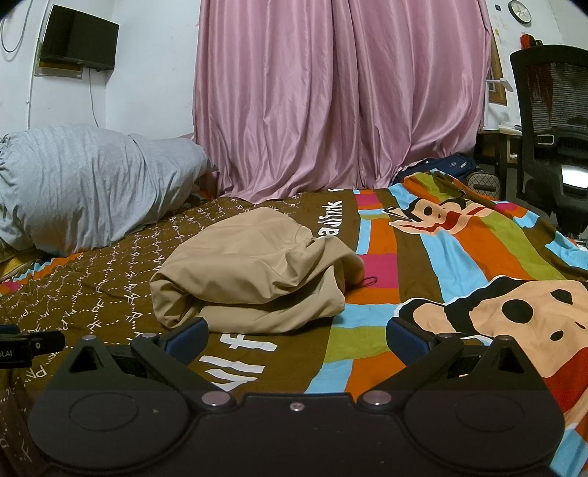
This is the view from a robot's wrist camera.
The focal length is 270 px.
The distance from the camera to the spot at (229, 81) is 120.8 centimeters.
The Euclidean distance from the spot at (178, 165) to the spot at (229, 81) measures 59.0 centimeters.
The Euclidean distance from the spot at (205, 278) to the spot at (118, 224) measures 71.0 centimeters.
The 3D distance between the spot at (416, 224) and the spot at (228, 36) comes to 136.8 centimeters.
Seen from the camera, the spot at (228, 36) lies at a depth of 111.4 centimeters.
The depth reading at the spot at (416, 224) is 70.7 centimeters.
